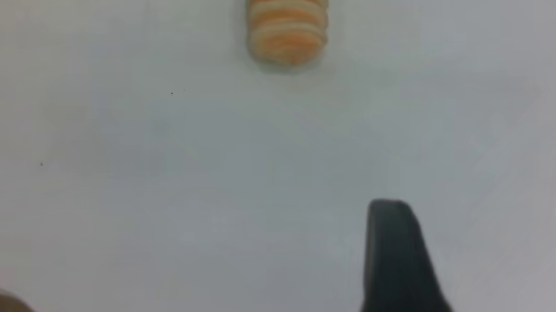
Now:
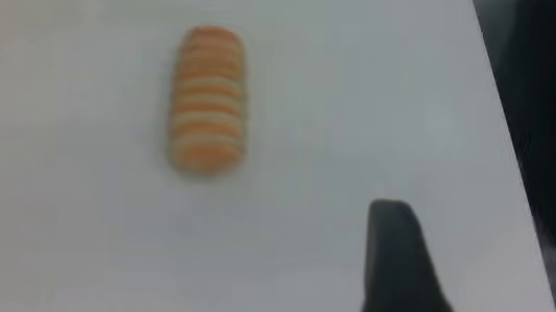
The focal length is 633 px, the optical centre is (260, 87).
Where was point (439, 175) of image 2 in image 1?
[534, 64]
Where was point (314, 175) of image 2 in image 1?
[398, 65]
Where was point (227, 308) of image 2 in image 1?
[312, 194]
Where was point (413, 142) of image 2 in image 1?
[506, 30]
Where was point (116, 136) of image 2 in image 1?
[193, 27]
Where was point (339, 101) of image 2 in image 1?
out of view
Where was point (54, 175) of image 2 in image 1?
[135, 66]
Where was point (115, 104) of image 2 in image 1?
out of view
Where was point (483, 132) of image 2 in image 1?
out of view
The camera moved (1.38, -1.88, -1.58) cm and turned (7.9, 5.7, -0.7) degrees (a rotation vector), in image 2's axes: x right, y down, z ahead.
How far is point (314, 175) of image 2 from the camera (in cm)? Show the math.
In image 1: (398, 65)
Lens distortion: small
Without the rotation = (398, 65) rotated by (-7.9, -5.7, 0.7) degrees = (333, 154)
Shift in y = 154 - 175 = -21 px
Pixels from centre = 154 - 87 = 67 px
Depth = (focal length * move down - pixels from centre * move ahead) / shift = (633 * (-1.88) - 67 * (-1.58)) / (-21) = (-1190.04 - (-105.86)) / (-21) = -1084.18 / (-21) = 51.6 cm
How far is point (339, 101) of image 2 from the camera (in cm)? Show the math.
In image 1: out of view, so can't triangulate
Depth by eye: about 57.0 cm
